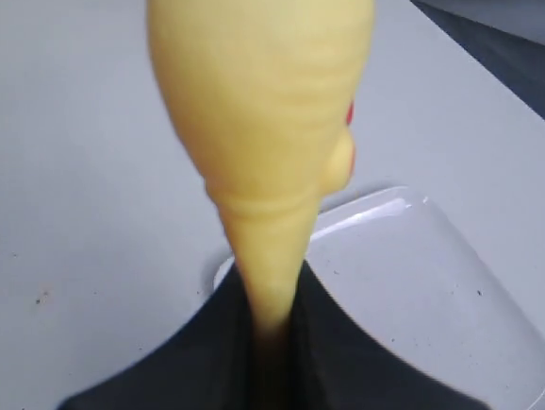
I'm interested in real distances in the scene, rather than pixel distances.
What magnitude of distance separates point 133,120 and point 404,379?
52.0cm

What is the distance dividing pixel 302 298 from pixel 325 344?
0.02 meters

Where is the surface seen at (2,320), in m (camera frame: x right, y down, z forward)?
(-0.246, 0.105, 0.426)

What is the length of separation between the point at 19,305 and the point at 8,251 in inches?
2.38

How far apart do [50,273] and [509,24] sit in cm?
73.6

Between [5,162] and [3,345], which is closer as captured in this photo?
[3,345]

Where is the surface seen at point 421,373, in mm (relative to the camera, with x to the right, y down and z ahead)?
(21, 24, 69)

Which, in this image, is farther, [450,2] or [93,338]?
[450,2]

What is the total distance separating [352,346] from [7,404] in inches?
16.41

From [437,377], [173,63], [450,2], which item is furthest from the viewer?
[450,2]

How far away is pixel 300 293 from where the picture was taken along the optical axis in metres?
0.10

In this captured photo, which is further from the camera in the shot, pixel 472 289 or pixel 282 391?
pixel 472 289

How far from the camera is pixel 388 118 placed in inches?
20.65

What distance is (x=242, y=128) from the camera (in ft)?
0.25

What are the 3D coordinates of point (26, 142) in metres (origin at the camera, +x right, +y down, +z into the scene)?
(-0.280, -0.072, 0.526)

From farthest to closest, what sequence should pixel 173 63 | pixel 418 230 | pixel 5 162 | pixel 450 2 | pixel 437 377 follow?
pixel 450 2 > pixel 5 162 > pixel 418 230 > pixel 437 377 > pixel 173 63

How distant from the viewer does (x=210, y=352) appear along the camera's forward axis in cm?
7.3

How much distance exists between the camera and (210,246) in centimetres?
45.5

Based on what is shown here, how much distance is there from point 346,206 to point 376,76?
18.9 centimetres

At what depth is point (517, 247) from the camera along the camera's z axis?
0.44 metres

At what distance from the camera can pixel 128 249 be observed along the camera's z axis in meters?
0.46

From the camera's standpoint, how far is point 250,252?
3.66 inches

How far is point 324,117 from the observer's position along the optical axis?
82mm
